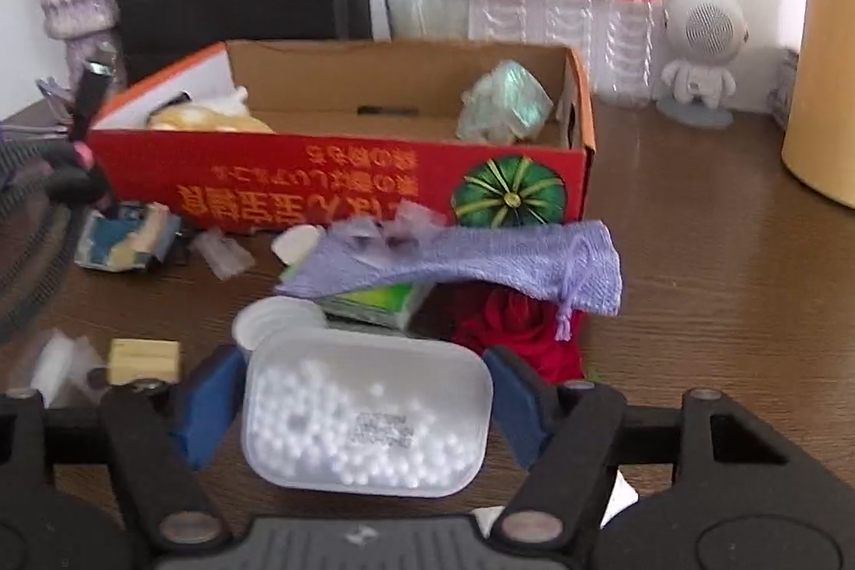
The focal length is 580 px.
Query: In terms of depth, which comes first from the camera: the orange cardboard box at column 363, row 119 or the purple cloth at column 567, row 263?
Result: the purple cloth
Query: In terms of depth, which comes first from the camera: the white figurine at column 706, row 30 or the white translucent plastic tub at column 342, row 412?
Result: the white translucent plastic tub
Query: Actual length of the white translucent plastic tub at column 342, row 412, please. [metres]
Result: 0.052 m
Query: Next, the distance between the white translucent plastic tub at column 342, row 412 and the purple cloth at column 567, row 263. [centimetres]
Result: 13.1 cm
